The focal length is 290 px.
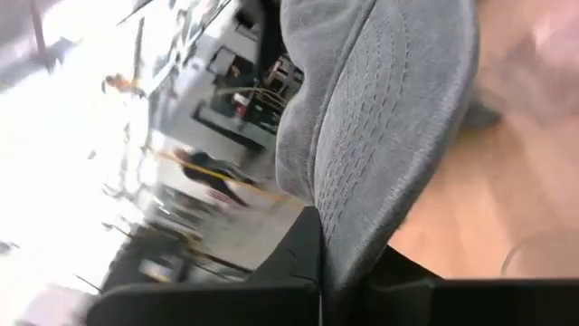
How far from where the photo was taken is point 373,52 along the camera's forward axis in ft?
0.31

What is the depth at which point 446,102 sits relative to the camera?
0.06m

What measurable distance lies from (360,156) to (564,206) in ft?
0.93

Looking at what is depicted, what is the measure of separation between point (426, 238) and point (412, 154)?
1.175 feet

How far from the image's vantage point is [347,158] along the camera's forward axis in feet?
0.29

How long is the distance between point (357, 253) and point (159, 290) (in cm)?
4.4

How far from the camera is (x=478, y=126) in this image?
38.7cm

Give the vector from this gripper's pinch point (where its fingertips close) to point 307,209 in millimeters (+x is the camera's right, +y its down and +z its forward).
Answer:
(-5, -3, -5)

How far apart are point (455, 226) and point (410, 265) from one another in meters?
0.34

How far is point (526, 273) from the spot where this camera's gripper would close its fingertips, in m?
0.26

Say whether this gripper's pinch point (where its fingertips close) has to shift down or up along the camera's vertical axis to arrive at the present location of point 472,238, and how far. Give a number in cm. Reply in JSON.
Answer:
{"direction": "down", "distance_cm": 6.1}

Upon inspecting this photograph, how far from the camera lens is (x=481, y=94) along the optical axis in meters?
0.41

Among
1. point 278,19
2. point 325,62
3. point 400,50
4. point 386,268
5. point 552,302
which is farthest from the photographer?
point 278,19

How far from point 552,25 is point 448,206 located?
0.25 metres

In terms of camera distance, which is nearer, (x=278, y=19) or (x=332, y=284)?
(x=332, y=284)

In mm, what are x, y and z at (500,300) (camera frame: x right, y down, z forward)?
(25, 16, 34)

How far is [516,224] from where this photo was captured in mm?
285

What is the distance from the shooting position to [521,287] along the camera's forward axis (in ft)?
0.11

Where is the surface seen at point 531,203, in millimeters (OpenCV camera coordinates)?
(233, 36, 281)

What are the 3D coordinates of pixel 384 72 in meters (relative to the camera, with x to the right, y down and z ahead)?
(0.027, -0.027, 0.085)

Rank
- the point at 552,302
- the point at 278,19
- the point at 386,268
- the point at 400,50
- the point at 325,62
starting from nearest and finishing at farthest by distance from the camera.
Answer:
the point at 552,302, the point at 386,268, the point at 400,50, the point at 325,62, the point at 278,19

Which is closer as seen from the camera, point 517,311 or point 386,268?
point 517,311

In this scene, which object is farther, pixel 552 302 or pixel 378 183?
pixel 378 183

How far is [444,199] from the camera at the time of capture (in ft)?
1.25

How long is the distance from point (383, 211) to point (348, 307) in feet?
0.08

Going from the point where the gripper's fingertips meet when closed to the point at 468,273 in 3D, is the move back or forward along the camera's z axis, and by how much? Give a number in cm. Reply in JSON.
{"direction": "forward", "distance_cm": 19.6}

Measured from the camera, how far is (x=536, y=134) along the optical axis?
30.9 centimetres
